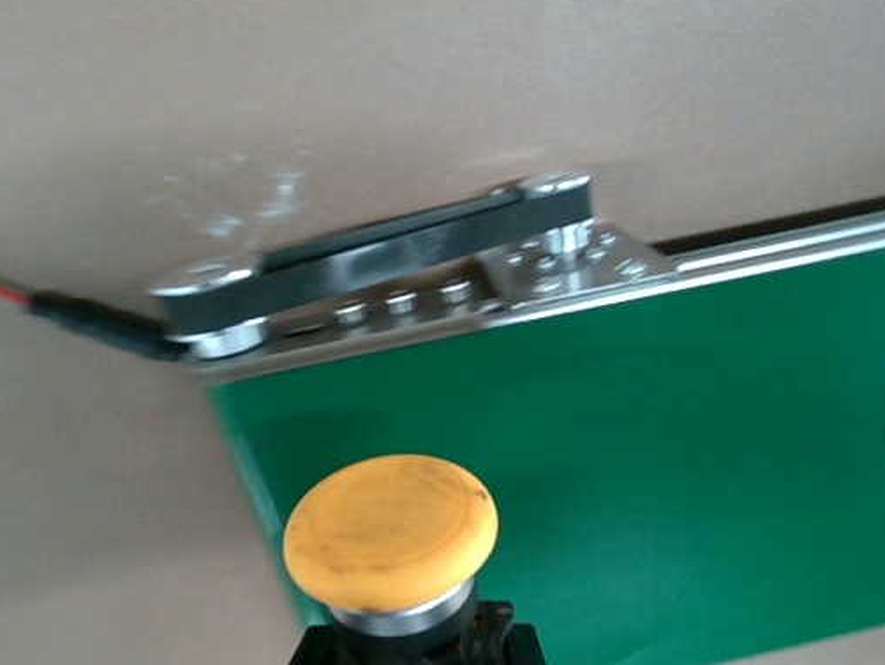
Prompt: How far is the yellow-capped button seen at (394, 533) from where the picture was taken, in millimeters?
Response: About 121 millimeters from the camera.

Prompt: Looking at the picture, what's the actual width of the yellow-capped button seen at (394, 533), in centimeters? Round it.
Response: That'd be about 4 centimeters.

